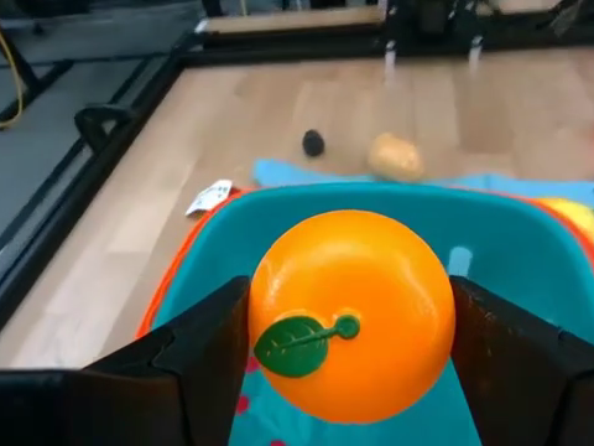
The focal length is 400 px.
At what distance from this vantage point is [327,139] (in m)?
0.45

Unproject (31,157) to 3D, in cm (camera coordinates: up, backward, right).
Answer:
(34.3, -216.7, -140.0)

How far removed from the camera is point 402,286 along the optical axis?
0.282 ft

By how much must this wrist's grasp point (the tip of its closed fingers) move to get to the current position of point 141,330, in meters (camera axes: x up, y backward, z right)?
(-0.038, -0.110, -0.099)

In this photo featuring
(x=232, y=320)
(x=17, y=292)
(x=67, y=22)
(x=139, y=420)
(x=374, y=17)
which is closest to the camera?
(x=139, y=420)

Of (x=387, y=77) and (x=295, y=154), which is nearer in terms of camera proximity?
(x=295, y=154)

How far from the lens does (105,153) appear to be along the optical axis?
475 mm

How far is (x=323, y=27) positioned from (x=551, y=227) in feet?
1.66

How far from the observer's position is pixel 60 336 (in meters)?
0.33

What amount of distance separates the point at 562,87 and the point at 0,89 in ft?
11.23

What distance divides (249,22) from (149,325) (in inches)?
23.38

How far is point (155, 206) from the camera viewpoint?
41.7 centimetres

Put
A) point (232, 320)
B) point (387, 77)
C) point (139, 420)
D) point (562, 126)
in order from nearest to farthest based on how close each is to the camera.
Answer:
point (139, 420), point (232, 320), point (562, 126), point (387, 77)

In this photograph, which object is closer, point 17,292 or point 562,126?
point 17,292

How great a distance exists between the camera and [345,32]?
58.4cm

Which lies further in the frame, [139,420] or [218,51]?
[218,51]

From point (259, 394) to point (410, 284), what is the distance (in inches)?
8.37

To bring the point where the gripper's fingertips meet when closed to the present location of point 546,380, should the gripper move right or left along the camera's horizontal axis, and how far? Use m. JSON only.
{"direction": "right", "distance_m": 0.025}

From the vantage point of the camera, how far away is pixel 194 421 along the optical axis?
0.06 metres

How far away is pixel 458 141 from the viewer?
0.41m

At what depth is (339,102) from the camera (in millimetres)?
493

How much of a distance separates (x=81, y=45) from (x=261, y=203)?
3.62 metres

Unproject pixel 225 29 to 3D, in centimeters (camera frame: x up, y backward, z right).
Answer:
(31.5, -65.9, -11.5)

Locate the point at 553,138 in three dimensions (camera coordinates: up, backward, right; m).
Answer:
(0.085, -0.387, 0.257)

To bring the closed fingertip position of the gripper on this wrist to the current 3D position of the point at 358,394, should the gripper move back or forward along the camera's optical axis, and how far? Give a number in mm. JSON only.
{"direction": "back", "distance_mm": 21}

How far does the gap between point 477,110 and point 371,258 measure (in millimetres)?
416

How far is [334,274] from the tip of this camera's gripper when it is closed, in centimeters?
2.4
